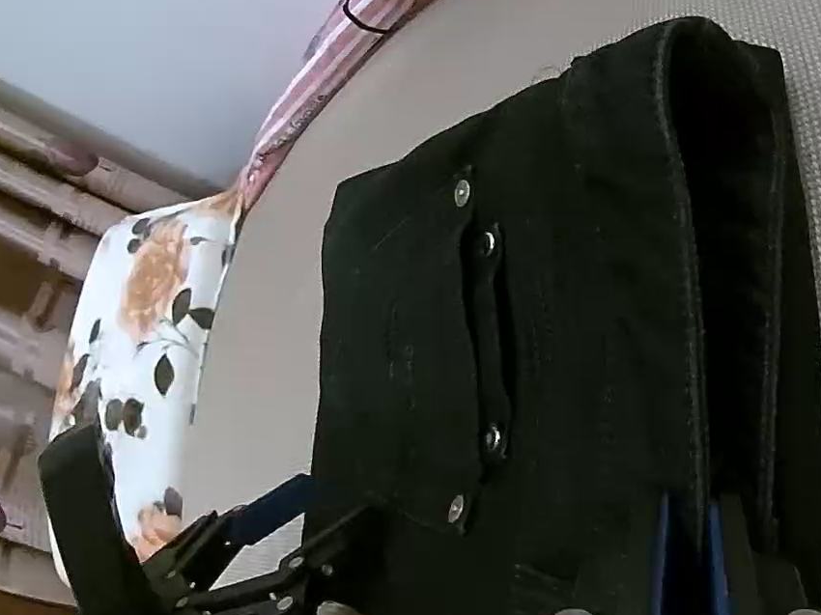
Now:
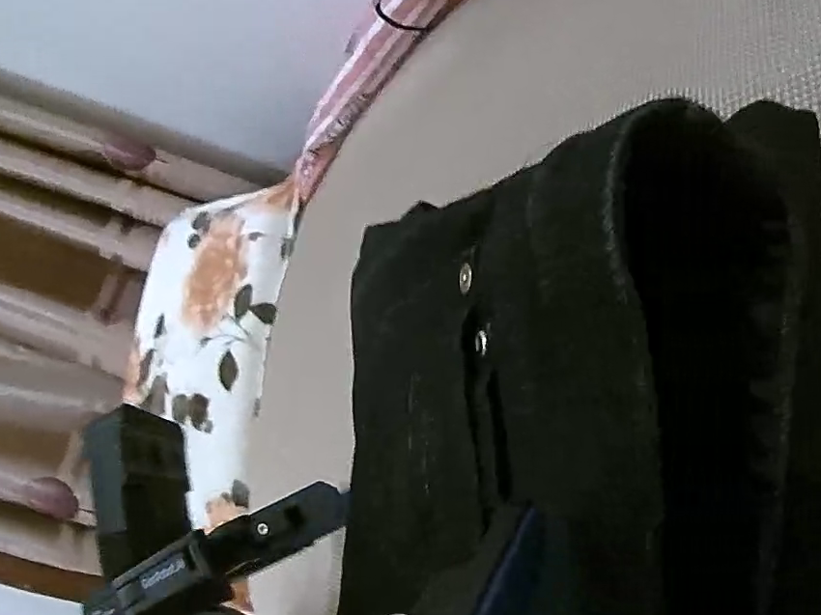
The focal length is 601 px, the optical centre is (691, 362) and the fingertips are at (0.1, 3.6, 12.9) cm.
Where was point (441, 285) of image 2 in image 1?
[427, 213]
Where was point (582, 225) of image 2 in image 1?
[628, 100]
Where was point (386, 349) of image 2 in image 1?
[362, 287]
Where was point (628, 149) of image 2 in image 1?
[670, 44]
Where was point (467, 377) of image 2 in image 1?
[466, 283]
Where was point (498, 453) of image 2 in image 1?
[504, 343]
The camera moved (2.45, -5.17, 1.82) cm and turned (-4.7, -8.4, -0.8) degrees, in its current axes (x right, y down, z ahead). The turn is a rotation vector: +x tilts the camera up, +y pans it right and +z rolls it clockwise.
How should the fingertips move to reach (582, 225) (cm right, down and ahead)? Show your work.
Same point in image 1: (628, 100)
Lens distortion: too large to triangulate
Estimated depth: about 12.1 cm
Right of the camera = (x - centre x) * depth / focal length = (582 - 691) * 12.1 / 601 = -2.2 cm
Down from the camera = (y - centre y) * depth / focal length = (225 - 362) * 12.1 / 601 = -2.8 cm
From the fingertips = (right, down, depth) - fingertips = (-2.2, -2.8, 12.1) - (0.1, 3.6, 12.9) = (-2.3, -6.4, -0.8) cm
Would the fingertips close on that exact spot? no
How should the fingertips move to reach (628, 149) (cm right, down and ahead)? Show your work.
Same point in image 1: (670, 44)
Lens distortion: too large to triangulate
Estimated depth: about 11.7 cm
Right of the camera: about -1.3 cm
Down from the camera: about -4.4 cm
From the fingertips = (right, down, depth) - fingertips = (-1.3, -4.4, 11.7) - (0.1, 3.6, 12.9) = (-1.4, -8.0, -1.2) cm
Would the fingertips close on that exact spot? no
